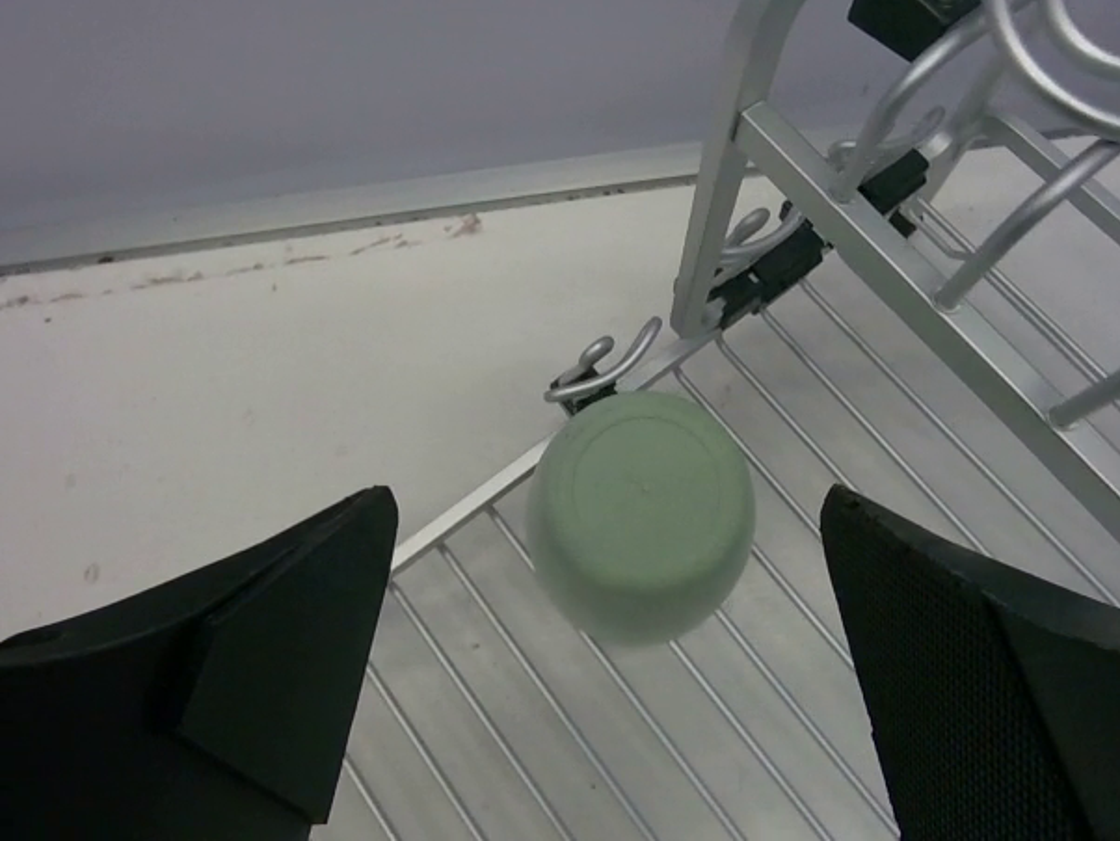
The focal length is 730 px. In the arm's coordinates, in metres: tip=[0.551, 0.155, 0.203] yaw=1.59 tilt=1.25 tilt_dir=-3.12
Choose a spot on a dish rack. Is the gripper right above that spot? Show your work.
Dish rack: pixel (506, 728)
Going straight down, the gripper lands at: (607, 527)
Offset right in the image ≈ -0.046 m
Offset up in the image ≈ -0.053 m
Image right, in the arm's axes = (cos(yaw), sin(yaw)) = (cos(1.59), sin(1.59)) = (-0.019, 1.000)
Image up, in the arm's axes = (-sin(yaw), cos(yaw)) = (-1.000, -0.019)
Move = offset right × image right + offset up × image up = -0.046 × (-0.019, 1.000) + (-0.053) × (-1.000, -0.019) = (0.054, -0.045) m
Goal = tip + move = (0.551, 0.155) + (0.054, -0.045) = (0.605, 0.110) m
Length of the move = √(0.054² + (-0.045)²) = 0.070 m
Lined up (within 0.02 m)? 0.070 ≥ 0.02, so no
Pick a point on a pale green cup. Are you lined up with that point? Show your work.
Pale green cup: pixel (642, 514)
Going straight down, the gripper lands at: (607, 527)
Offset right in the image ≈ 0.008 m
Offset up in the image ≈ 0.003 m
Image right, in the arm's axes = (cos(yaw), sin(yaw)) = (cos(1.59), sin(1.59)) = (-0.019, 1.000)
Image up, in the arm's axes = (-sin(yaw), cos(yaw)) = (-1.000, -0.019)
Move = offset right × image right + offset up × image up = 0.008 × (-0.019, 1.000) + 0.003 × (-1.000, -0.019) = (-0.003, 0.008) m
Goal = tip + move = (0.551, 0.155) + (-0.003, 0.008) = (0.548, 0.163) m
Length of the move = √((-0.003)² + 0.008²) = 0.009 m
Lined up (within 0.02 m)? 0.009 < 0.02, so yes
